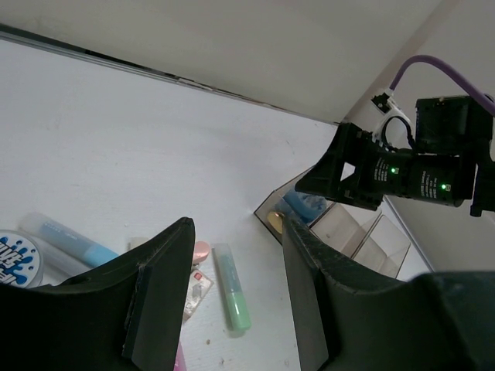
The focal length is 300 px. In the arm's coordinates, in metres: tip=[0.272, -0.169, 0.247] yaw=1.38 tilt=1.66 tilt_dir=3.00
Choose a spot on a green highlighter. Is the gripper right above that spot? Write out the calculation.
Green highlighter: pixel (234, 297)
Spot straight below the gripper: (129, 354)
Gap right in the image ≈ 0.110 m
Gap up in the image ≈ 0.079 m
Image right, in the arm's axes = (cos(yaw), sin(yaw)) = (cos(1.38), sin(1.38)) = (0.190, 0.982)
Image up, in the arm's axes = (-sin(yaw), cos(yaw)) = (-0.982, 0.190)
Move = gap right × image right + gap up × image up = 0.110 × (0.190, 0.982) + 0.079 × (-0.982, 0.190) = (-0.057, 0.123) m
Target = tip + move = (0.272, -0.169) + (-0.057, 0.123) = (0.215, -0.046) m
Length of the move = √((-0.057)² + 0.123²) = 0.136 m
Lined up (within 0.02 m)? 0.136 ≥ 0.02, so no
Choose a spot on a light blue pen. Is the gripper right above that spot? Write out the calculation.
Light blue pen: pixel (93, 254)
Spot straight below the gripper: (129, 354)
Gap right in the image ≈ -0.064 m
Gap up in the image ≈ 0.085 m
Image right, in the arm's axes = (cos(yaw), sin(yaw)) = (cos(1.38), sin(1.38)) = (0.190, 0.982)
Image up, in the arm's axes = (-sin(yaw), cos(yaw)) = (-0.982, 0.190)
Move = gap right × image right + gap up × image up = -0.064 × (0.190, 0.982) + 0.085 × (-0.982, 0.190) = (-0.096, -0.047) m
Target = tip + move = (0.272, -0.169) + (-0.096, -0.047) = (0.176, -0.216) m
Length of the move = √((-0.096)² + (-0.047)²) = 0.107 m
Lined up (within 0.02 m)? 0.107 ≥ 0.02, so no
